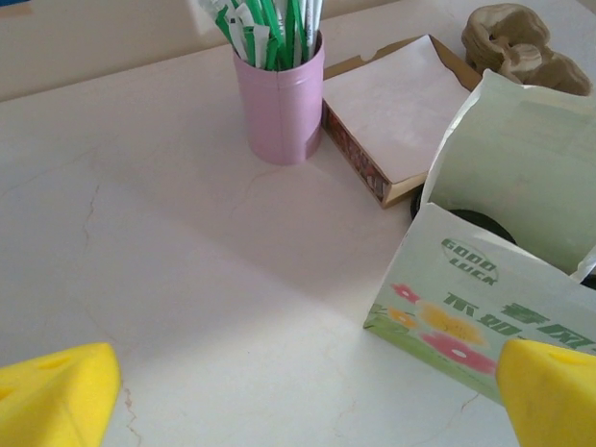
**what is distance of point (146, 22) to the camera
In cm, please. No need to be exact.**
58 cm

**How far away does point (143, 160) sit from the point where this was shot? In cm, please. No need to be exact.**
53 cm

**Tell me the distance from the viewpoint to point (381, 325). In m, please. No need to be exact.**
0.37 m

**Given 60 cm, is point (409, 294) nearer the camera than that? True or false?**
true

